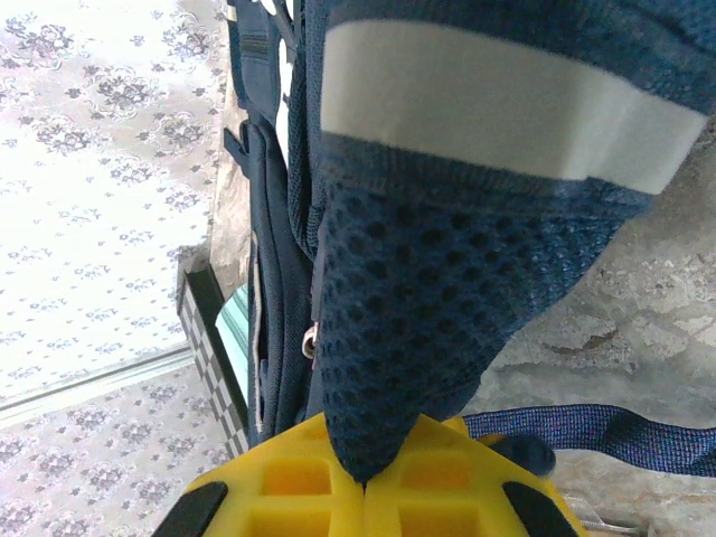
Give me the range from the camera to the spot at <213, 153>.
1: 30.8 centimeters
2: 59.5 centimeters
2
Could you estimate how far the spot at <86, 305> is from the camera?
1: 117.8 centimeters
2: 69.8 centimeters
2
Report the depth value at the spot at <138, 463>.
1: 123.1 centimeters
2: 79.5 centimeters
2
